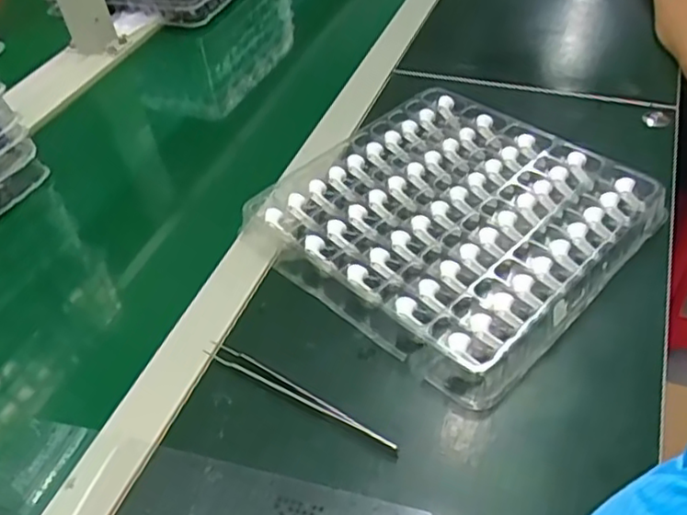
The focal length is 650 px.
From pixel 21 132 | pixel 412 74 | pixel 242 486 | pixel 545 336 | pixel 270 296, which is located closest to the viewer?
pixel 242 486

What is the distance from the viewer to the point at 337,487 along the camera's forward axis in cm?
38.8

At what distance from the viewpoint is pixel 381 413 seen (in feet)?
1.37

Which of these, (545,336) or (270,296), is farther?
(270,296)

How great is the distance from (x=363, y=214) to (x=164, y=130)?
60.2 centimetres

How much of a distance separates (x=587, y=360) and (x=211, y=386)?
0.26 meters

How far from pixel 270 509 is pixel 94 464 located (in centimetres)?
11.9

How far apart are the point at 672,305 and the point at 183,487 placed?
3.327 ft

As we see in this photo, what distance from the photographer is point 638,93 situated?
0.64m

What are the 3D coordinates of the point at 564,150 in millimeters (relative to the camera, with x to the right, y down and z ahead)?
(194, -94, 563)

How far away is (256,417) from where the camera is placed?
1.407ft

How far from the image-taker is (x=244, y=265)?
52.9cm

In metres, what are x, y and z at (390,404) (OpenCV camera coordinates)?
(0.031, 0.096, 0.425)

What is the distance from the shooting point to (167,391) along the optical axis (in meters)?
0.44

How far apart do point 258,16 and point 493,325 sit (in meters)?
0.73

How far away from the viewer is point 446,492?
1.246ft

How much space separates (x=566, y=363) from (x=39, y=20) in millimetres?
1060

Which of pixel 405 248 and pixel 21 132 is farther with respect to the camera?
pixel 21 132

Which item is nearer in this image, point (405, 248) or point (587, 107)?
point (405, 248)

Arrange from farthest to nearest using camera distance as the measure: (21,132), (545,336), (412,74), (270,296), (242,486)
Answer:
1. (412,74)
2. (21,132)
3. (270,296)
4. (545,336)
5. (242,486)

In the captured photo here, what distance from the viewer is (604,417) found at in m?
0.41

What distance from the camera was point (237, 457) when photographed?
0.41m

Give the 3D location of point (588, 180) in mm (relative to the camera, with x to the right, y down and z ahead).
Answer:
(208, -65, 544)
